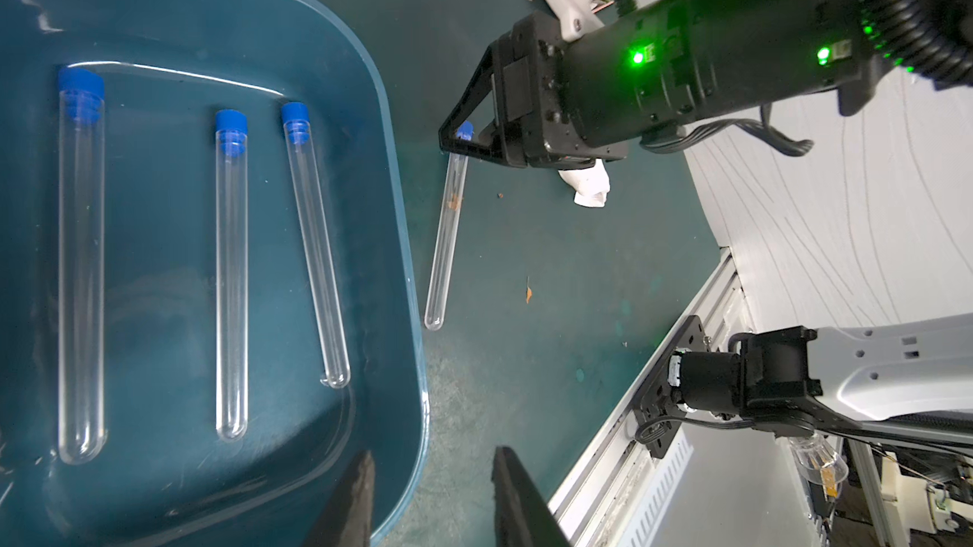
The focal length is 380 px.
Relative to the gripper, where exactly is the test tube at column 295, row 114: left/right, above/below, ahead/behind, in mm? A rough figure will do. 82 millimetres to the left, 60 millimetres up, 174 millimetres forward
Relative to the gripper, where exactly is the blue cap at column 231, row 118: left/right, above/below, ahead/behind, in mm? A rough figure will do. 108 millimetres to the left, 61 millimetres up, 151 millimetres forward
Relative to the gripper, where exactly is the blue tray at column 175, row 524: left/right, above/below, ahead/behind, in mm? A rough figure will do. 118 millimetres to the left, 90 millimetres down, 41 millimetres forward
